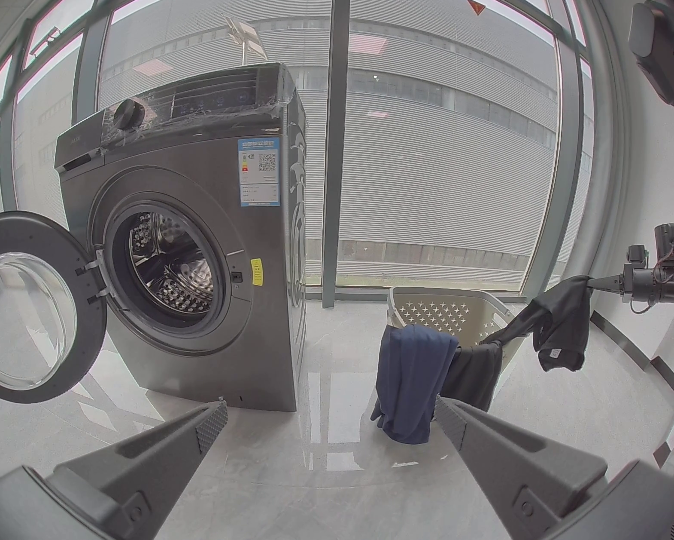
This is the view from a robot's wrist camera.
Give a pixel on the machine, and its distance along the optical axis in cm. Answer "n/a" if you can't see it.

(265,340), 47 cm

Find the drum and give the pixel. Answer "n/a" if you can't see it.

(168,266)

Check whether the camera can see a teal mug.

no

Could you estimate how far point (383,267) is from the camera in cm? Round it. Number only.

130

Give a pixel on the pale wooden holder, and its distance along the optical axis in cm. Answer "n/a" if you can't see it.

n/a

